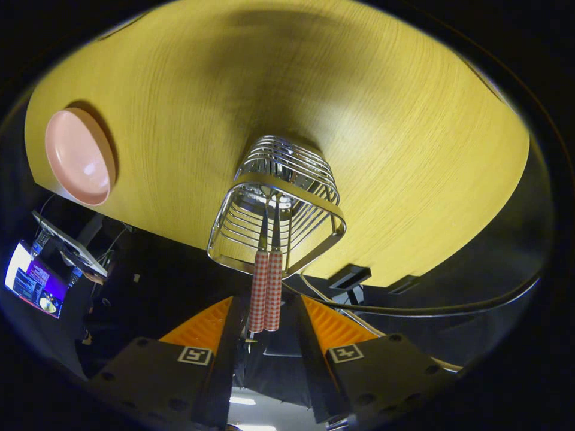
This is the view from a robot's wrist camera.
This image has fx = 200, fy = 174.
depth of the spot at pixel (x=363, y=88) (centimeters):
12.3
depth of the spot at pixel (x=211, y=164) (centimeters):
19.6
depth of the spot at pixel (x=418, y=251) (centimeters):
28.4
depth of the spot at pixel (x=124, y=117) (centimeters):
14.0
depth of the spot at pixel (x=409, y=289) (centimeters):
36.3
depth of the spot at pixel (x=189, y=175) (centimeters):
20.7
